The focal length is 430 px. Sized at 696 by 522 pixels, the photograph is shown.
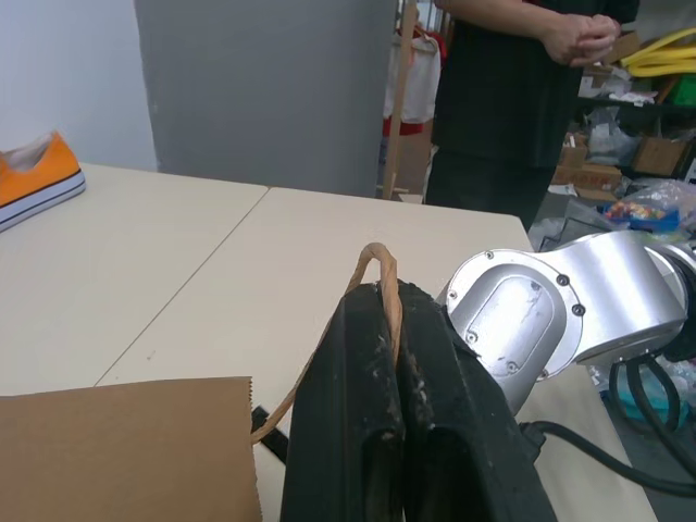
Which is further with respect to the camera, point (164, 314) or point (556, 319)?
point (164, 314)

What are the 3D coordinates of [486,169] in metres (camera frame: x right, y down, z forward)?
(0.292, -0.202, 0.921)

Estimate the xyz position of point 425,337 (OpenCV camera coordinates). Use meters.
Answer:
(0.012, 0.012, 0.069)

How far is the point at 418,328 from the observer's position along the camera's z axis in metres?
0.071

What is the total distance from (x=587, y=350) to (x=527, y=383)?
31 mm

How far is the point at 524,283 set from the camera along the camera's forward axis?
180 millimetres

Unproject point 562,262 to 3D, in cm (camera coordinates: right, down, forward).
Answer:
(9.6, 0.0, 19.3)

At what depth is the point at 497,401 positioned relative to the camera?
0.207ft

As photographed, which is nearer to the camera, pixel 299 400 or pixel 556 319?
pixel 299 400

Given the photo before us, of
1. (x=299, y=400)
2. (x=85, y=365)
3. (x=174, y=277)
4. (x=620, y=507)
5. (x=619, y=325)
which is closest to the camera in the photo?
(x=299, y=400)

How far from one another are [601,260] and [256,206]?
467mm

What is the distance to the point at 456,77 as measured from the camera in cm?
88.3

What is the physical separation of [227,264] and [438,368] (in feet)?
1.373

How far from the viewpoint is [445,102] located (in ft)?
2.991

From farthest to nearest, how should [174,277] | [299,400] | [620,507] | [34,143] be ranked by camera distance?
[34,143] → [174,277] → [620,507] → [299,400]

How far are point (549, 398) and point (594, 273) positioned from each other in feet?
0.562

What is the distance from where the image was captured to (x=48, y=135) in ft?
1.846

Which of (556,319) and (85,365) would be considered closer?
(556,319)

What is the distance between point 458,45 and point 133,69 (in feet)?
2.099

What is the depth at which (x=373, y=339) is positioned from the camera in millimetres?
67

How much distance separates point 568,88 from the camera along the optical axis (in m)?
0.849

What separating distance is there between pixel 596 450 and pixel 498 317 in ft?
0.554

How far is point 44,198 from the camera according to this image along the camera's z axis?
52.8 centimetres
